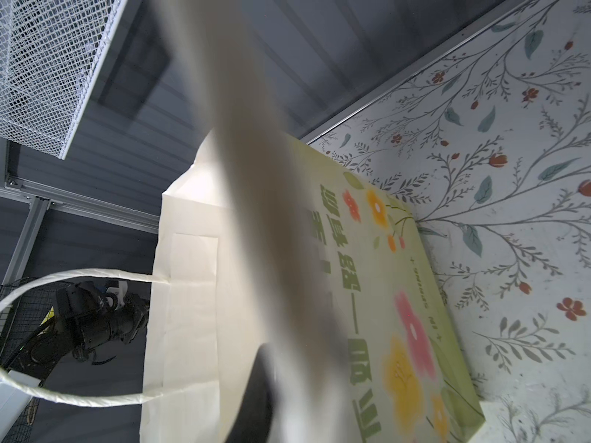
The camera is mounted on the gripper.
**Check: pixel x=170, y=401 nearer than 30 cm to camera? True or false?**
True

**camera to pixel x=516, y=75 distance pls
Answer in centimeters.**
31.0 cm

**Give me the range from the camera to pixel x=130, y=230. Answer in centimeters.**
81.1 cm

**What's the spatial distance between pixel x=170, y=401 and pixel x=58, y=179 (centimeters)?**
74.5 cm

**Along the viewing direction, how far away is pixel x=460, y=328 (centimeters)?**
28.9 cm

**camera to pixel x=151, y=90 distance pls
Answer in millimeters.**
417 mm

